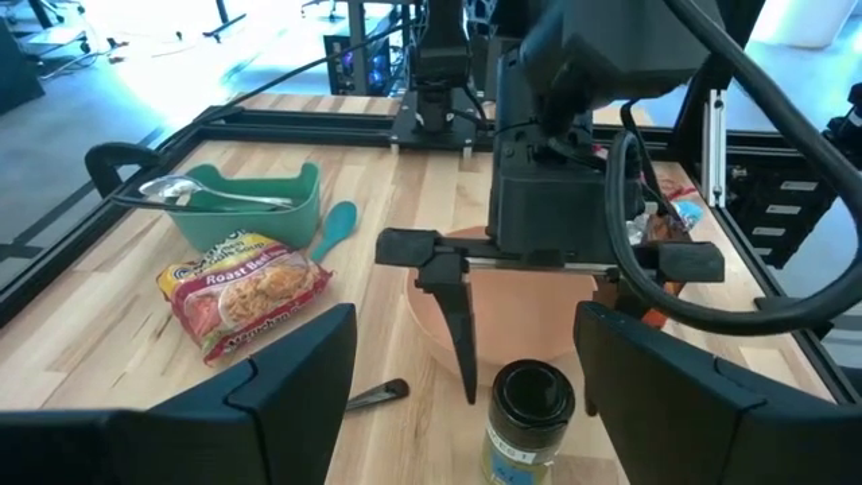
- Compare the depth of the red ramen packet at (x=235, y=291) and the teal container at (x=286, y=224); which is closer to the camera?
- the red ramen packet
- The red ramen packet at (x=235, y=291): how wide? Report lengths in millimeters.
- approximately 117 mm
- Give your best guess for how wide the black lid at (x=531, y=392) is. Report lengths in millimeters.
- approximately 42 mm
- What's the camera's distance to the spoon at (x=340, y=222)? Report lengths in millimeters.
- approximately 507 mm
